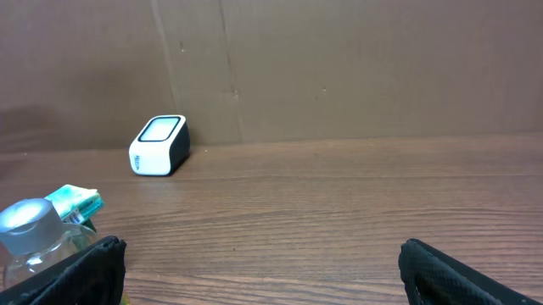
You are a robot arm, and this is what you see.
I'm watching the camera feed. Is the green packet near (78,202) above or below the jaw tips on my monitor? Above
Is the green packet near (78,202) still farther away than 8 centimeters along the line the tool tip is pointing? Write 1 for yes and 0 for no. 1
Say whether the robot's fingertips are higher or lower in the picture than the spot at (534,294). Higher
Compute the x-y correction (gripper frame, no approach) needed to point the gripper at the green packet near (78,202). Left: 19.8 centimeters, down: 9.4 centimeters
